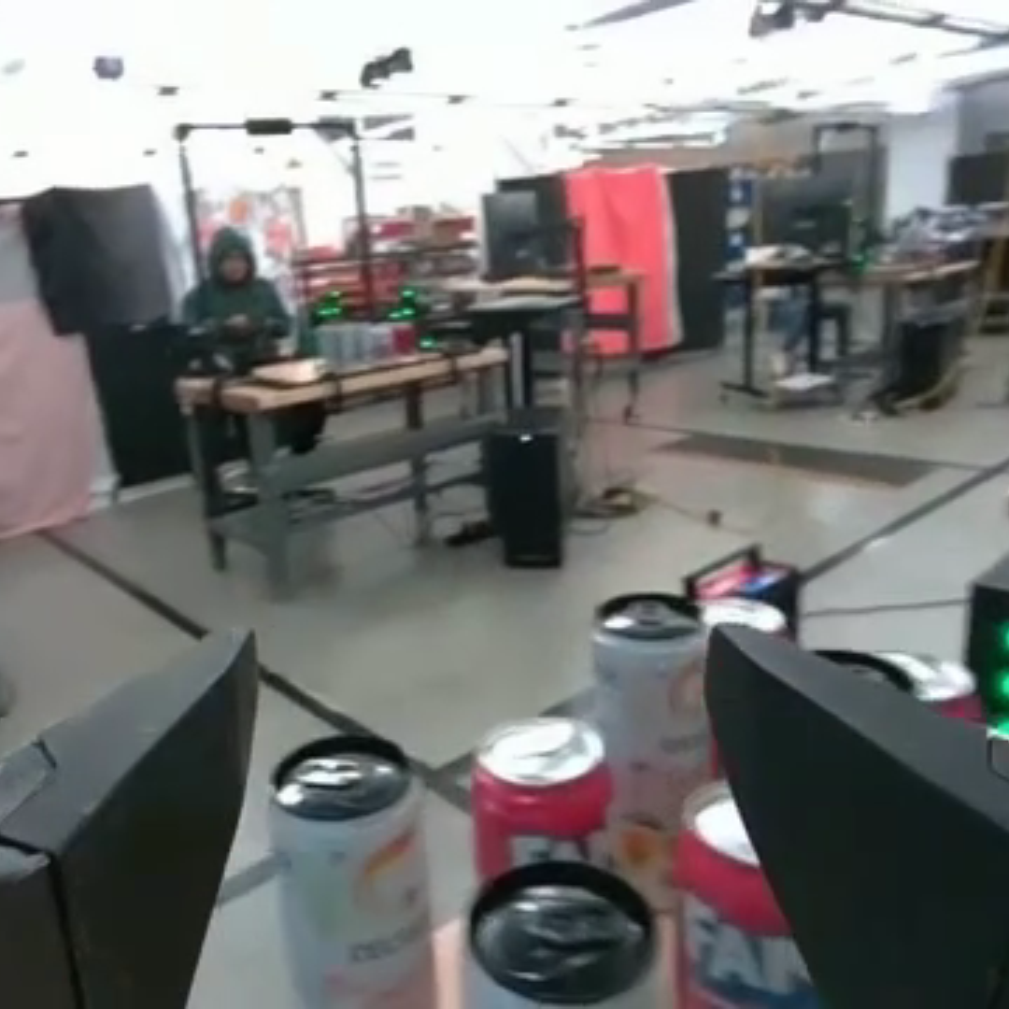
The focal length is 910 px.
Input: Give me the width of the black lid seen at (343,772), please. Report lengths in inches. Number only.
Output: 2.0
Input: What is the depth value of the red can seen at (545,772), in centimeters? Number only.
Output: 38.5
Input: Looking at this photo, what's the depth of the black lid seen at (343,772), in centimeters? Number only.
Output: 33.8
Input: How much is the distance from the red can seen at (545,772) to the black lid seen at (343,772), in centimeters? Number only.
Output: 9.6
